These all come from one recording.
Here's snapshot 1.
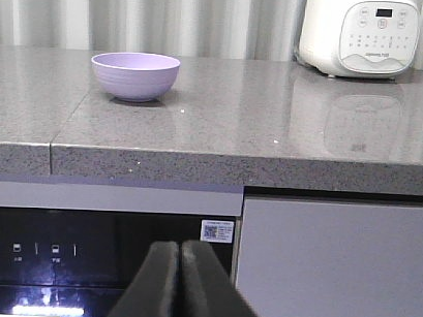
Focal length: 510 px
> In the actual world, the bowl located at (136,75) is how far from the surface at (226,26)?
0.544 m
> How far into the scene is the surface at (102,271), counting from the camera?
0.655 m
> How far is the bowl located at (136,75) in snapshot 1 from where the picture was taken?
0.718 m
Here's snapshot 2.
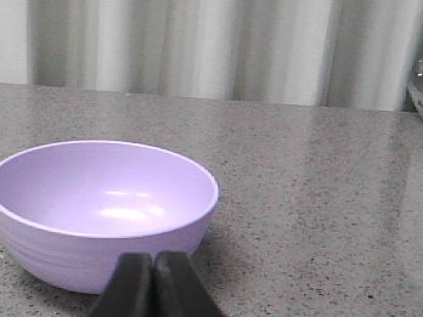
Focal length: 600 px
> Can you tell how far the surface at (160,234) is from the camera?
0.299 m
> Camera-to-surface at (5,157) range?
0.521 m
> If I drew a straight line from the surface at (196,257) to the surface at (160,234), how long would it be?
0.100 m
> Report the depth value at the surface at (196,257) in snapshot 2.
0.394 m
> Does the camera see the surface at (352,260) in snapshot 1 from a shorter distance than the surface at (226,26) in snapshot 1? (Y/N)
Y
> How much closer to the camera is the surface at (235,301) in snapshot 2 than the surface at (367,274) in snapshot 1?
0.320 m
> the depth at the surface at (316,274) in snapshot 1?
0.671 m
